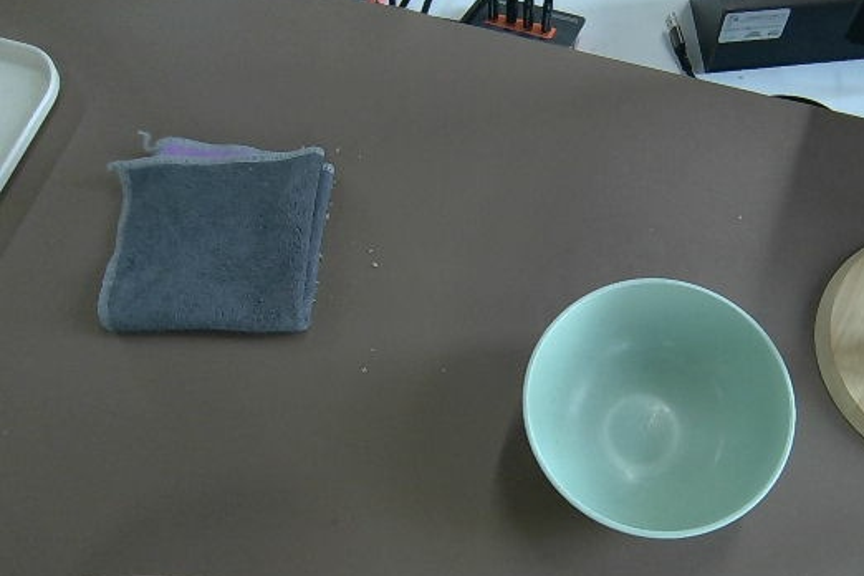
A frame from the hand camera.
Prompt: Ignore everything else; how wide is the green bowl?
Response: 134 mm

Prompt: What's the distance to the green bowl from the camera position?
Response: 427 mm

